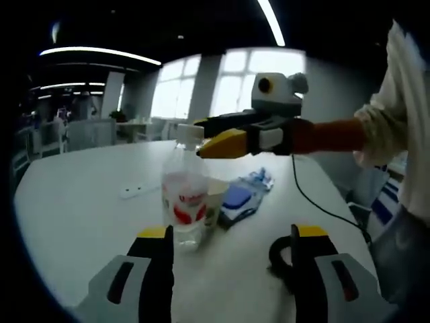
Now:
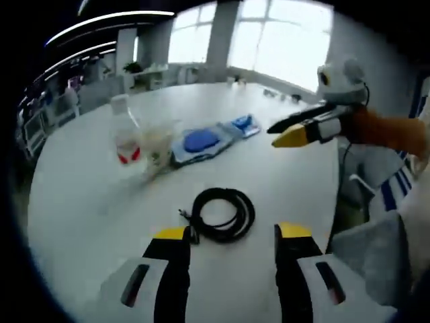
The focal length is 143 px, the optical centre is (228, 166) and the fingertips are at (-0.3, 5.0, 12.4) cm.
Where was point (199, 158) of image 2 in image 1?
[246, 213]
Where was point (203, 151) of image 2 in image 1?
[243, 206]
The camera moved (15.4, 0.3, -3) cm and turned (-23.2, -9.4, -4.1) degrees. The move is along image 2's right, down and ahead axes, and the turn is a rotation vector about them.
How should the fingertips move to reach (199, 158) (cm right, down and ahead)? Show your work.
Same point in image 1: (246, 213)
Lens distortion: small
With the camera's turn undone = (246, 213) rotated by (23.2, 9.4, 4.1) degrees = (268, 156)
Disparity in x = 268 - 199 = 69 px
Pixels from centre = 268 - 228 = 40 px
Depth = (focal length * move right - pixels from centre * move ahead) / disparity = (143 * 15.4 - 40 * (-3)) / 69 = (2202.2 - (-120)) / 69 = 2322.2 / 69 = 33.7 cm
Right of the camera = (x - centre x) * depth / focal length = (199 - 228) * 33.7 / 143 = -6.8 cm
Down from the camera = (y - centre y) * depth / focal length = (158 - 166) * 33.7 / 143 = -1.9 cm
From the fingertips = (right, down, depth) - fingertips = (-6.8, -1.9, 33.7) - (-0.3, 5.0, 12.4) = (-6.5, -6.9, 21.3) cm
Between the fingers? no
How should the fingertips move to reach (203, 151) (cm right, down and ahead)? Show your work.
Same point in image 1: (243, 206)
Lens distortion: small
With the camera's turn undone = (243, 206) rotated by (23.2, 9.4, 4.1) degrees = (266, 149)
Disparity in x = 266 - 203 = 63 px
Pixels from centre = 266 - 228 = 38 px
Depth = (focal length * move right - pixels from centre * move ahead) / disparity = (143 * 15.4 - 38 * (-3)) / 63 = (2202.2 - (-114)) / 63 = 2316.2 / 63 = 36.8 cm
Right of the camera = (x - centre x) * depth / focal length = (203 - 228) * 36.8 / 143 = -6.4 cm
Down from the camera = (y - centre y) * depth / focal length = (151 - 166) * 36.8 / 143 = -3.9 cm
From the fingertips = (right, down, depth) - fingertips = (-6.4, -3.9, 36.8) - (-0.3, 5.0, 12.4) = (-6.1, -8.9, 24.4) cm
Between the fingers? no
